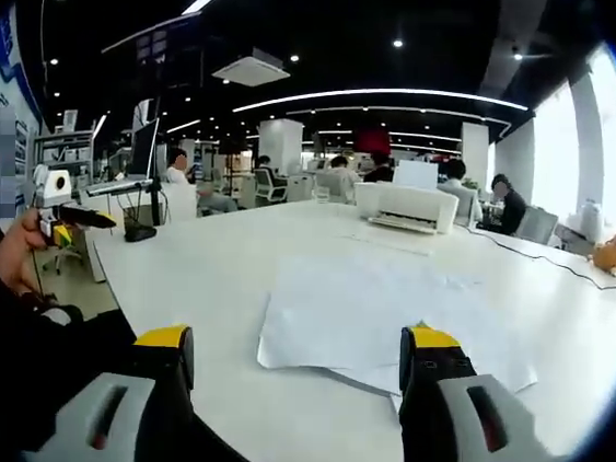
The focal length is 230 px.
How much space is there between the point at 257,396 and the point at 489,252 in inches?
29.80

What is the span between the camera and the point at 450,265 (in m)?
0.474

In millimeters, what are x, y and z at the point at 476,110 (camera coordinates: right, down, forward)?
(3738, -2589, 3509)

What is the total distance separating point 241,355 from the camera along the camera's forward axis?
0.210 m

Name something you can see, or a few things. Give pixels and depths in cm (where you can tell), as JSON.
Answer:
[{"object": "papers", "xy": [384, 309], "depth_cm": 30.8}, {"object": "windows", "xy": [608, 124]}, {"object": "table", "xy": [383, 253], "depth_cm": 54.4}]

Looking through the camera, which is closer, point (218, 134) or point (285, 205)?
point (285, 205)

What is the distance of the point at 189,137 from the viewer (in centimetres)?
497.6

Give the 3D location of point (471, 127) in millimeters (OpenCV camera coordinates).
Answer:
(3847, -2361, 3982)

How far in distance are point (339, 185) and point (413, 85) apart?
266.6 centimetres

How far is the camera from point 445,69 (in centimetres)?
245.9

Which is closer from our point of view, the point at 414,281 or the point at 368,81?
the point at 414,281

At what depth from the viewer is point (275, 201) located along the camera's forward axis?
415.1 centimetres

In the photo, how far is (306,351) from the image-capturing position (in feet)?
0.727

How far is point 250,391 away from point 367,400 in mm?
105

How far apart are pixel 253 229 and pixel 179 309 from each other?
1.405ft

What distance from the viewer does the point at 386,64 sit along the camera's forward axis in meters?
2.791

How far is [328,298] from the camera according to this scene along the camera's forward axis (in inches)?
13.18

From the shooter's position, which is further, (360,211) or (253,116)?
(253,116)
